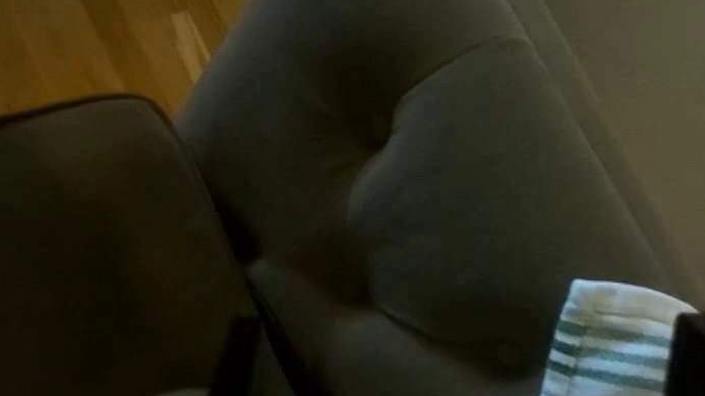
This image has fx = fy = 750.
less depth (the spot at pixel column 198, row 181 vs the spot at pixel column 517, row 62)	The spot at pixel column 517, row 62
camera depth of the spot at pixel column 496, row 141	43.7 centimetres
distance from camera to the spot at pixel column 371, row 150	49.2 centimetres
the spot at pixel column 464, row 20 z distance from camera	44.8 centimetres
